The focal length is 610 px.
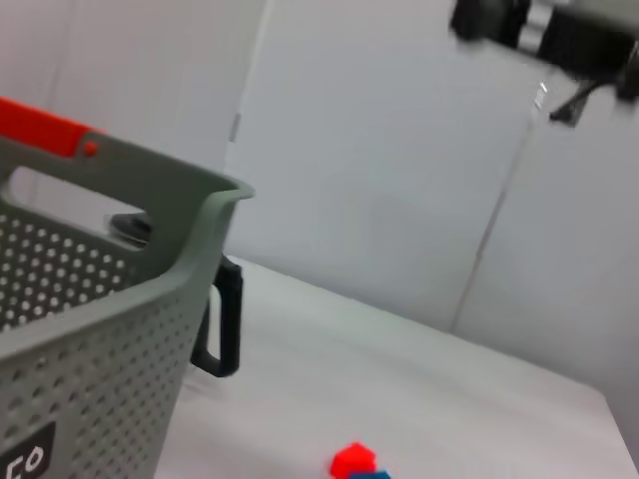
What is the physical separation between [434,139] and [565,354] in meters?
0.338

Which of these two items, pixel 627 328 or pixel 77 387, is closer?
pixel 77 387

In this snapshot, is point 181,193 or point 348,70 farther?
point 348,70

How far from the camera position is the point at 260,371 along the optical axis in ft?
1.865

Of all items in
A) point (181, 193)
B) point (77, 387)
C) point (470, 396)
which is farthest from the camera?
point (470, 396)

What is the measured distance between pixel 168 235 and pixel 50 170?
93 millimetres

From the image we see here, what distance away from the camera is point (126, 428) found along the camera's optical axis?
0.927ft

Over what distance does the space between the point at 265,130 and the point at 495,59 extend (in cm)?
32.5

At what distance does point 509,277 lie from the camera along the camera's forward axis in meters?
0.824

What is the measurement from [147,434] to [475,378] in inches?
18.93

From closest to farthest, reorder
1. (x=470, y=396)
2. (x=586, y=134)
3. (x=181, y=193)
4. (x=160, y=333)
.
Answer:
1. (x=160, y=333)
2. (x=181, y=193)
3. (x=470, y=396)
4. (x=586, y=134)

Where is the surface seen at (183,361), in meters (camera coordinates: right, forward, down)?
(-0.069, 0.327, 0.064)

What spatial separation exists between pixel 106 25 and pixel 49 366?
0.436m

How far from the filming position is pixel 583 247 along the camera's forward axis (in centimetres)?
79.3

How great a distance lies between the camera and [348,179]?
0.858 meters

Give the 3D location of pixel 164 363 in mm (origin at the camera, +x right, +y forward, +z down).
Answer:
(-73, 301, 59)

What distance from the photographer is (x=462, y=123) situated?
2.646 feet

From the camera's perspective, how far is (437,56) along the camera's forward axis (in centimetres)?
80.1

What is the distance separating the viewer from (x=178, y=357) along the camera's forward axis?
1.044ft

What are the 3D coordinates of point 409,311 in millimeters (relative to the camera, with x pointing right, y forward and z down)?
(139, 869, 98)

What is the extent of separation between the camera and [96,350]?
9.10 inches

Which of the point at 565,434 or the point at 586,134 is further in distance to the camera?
the point at 586,134

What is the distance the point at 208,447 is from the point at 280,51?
23.21 inches
